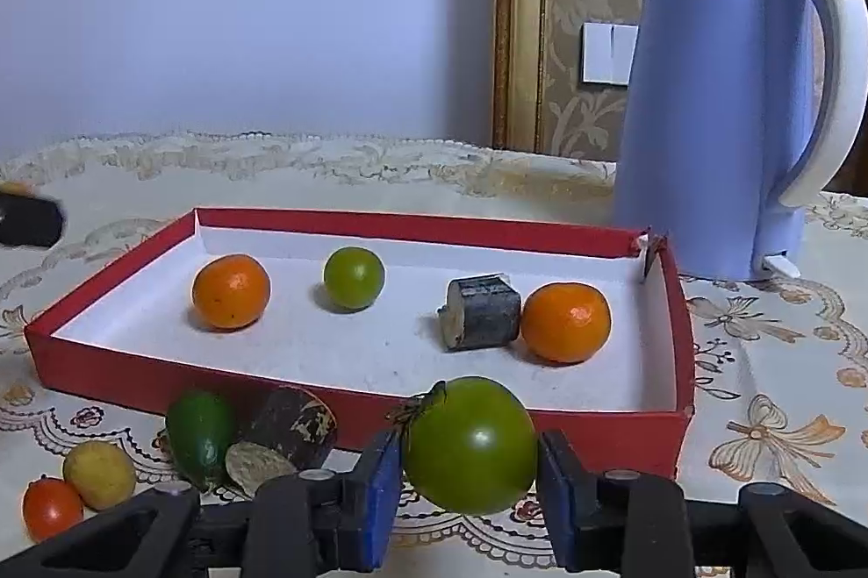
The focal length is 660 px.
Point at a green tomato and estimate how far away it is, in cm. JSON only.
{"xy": [472, 445], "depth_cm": 13.1}
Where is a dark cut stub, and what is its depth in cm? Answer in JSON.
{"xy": [481, 313], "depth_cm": 31.9}
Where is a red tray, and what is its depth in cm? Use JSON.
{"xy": [99, 366], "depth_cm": 26.9}
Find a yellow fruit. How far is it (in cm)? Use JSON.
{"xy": [99, 473], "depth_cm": 21.1}
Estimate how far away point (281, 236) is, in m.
0.433
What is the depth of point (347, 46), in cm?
100.7
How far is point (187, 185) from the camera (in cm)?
60.4
